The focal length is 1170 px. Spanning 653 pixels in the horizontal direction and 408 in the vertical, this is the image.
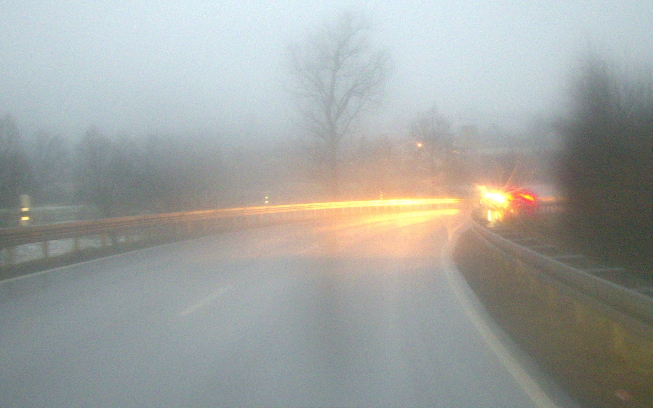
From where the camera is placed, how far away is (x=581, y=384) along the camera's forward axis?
936 cm

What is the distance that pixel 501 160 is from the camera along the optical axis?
20.4 metres

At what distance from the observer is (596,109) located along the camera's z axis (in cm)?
3108

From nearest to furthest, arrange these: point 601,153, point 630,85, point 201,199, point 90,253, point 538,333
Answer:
1. point 538,333
2. point 90,253
3. point 630,85
4. point 601,153
5. point 201,199

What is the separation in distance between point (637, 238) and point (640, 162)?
484 cm

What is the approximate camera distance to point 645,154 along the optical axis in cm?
2496

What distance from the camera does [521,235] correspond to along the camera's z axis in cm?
1854

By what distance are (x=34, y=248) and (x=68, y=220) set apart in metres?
0.75

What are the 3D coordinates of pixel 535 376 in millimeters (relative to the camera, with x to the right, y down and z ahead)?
(1665, 1385, 9181)

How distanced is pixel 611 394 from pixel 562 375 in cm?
70

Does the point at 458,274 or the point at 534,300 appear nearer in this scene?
the point at 534,300

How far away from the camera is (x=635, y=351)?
1096cm

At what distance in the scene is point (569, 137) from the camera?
32704mm

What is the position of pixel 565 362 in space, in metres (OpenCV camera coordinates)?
(2.20, 1.48, 10.65)

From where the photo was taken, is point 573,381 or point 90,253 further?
point 90,253

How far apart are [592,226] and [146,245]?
41.1 ft

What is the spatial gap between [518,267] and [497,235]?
676mm

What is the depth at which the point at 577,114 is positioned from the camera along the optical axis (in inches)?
1293

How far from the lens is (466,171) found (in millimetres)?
20522

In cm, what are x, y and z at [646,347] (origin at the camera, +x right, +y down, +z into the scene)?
(309, 141, 1120)

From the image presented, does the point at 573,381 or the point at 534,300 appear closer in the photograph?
the point at 573,381

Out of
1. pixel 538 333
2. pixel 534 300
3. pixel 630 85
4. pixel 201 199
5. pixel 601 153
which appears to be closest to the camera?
pixel 538 333

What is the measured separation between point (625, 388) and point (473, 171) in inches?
447
